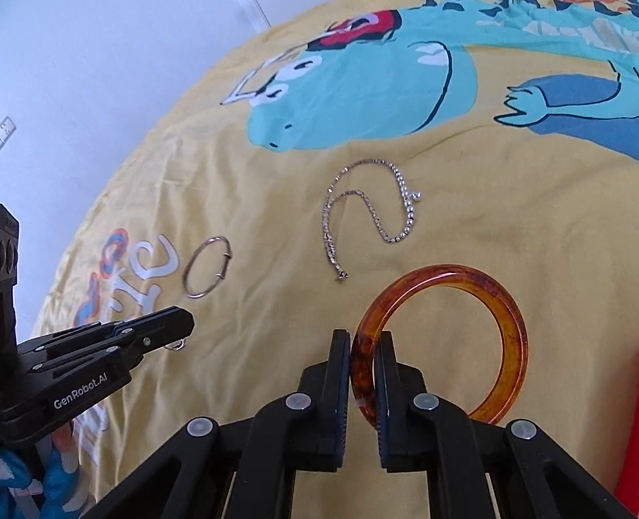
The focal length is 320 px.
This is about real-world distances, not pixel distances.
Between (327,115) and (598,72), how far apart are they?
0.32 metres

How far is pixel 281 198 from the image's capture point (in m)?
0.29

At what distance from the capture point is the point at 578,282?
0.14m

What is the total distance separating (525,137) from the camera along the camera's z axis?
7.97 inches

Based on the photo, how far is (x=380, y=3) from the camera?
556 millimetres

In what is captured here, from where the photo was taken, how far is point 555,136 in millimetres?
189

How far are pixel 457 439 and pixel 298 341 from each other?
0.16 meters

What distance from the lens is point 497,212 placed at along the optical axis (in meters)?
0.19

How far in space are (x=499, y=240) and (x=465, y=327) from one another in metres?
0.06

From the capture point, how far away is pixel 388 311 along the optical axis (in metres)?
0.12

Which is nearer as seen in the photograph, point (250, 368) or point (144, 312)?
point (250, 368)

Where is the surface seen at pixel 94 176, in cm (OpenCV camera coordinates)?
(-109.7, -38.6, 120.8)

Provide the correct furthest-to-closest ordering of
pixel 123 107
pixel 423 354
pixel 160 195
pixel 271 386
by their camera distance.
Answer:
pixel 123 107 > pixel 160 195 > pixel 271 386 > pixel 423 354

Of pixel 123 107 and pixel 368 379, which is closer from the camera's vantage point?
pixel 368 379

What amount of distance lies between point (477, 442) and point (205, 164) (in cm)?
43.6

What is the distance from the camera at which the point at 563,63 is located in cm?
22.3

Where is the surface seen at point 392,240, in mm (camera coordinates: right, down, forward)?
(50, -13, 215)
